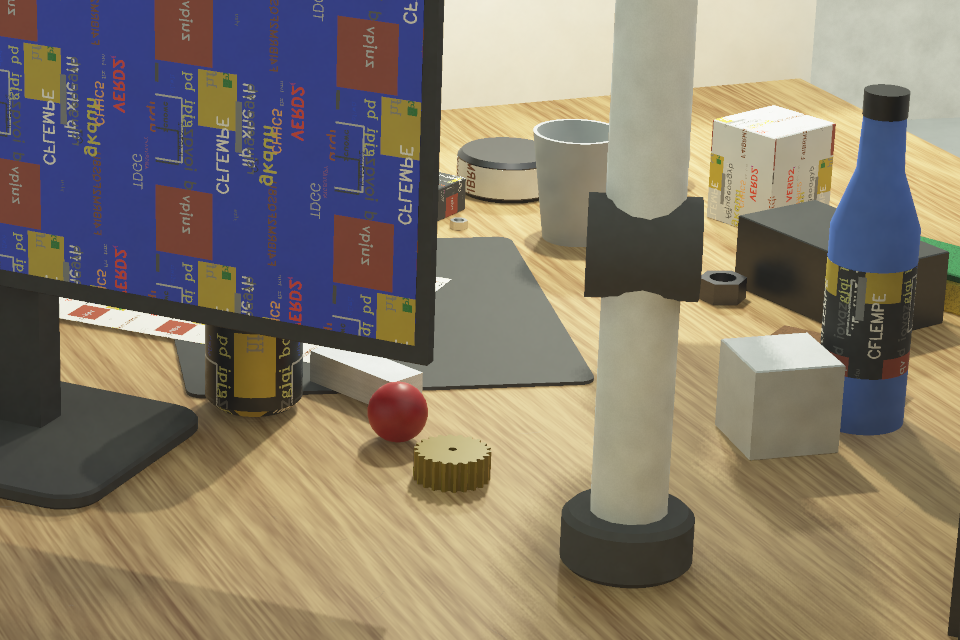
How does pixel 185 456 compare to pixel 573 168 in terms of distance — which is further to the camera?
pixel 573 168

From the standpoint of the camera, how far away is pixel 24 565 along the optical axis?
1.65 m

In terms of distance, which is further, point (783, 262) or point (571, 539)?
point (783, 262)

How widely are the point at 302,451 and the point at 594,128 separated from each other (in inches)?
21.16

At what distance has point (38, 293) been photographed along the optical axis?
5.884 feet

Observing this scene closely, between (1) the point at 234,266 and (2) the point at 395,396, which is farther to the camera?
(2) the point at 395,396

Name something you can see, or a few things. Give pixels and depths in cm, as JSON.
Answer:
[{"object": "can", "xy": [499, 170], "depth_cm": 232.8}, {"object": "gear", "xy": [452, 463], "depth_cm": 176.9}]

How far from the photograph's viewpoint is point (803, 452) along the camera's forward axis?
184.8cm

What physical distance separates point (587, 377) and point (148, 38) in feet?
1.44

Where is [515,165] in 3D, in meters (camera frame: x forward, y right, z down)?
(2.330, 0.029, -0.128)

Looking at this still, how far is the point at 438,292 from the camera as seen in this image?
6.957 ft

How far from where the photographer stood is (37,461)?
1773mm

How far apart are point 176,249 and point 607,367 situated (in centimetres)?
28.8

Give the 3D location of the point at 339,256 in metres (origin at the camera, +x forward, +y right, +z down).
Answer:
(1.684, -0.084, -0.038)

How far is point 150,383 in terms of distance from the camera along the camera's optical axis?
1.93 m

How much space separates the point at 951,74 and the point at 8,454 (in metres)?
4.36

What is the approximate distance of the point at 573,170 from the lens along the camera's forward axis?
2.21 m

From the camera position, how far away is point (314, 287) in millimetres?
1698
